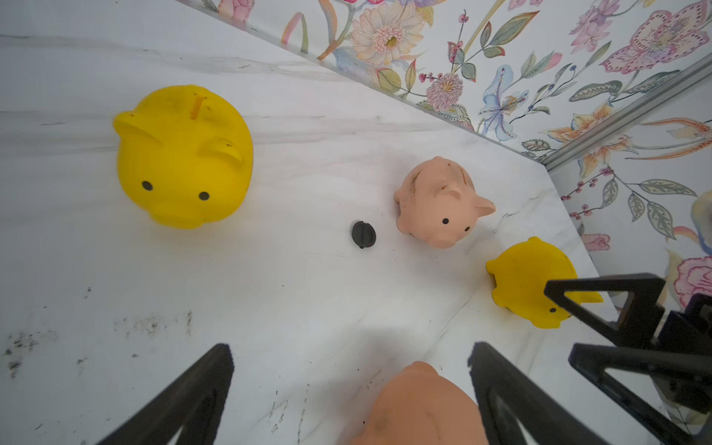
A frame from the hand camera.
The lateral correction needed for the yellow piggy bank at [184, 162] is to the left.
Straight-line range from the fingertips to the pink piggy bank at [436, 197]: 24.2 centimeters.
The yellow piggy bank at [184, 162] is at a depth of 18.0 centimeters.
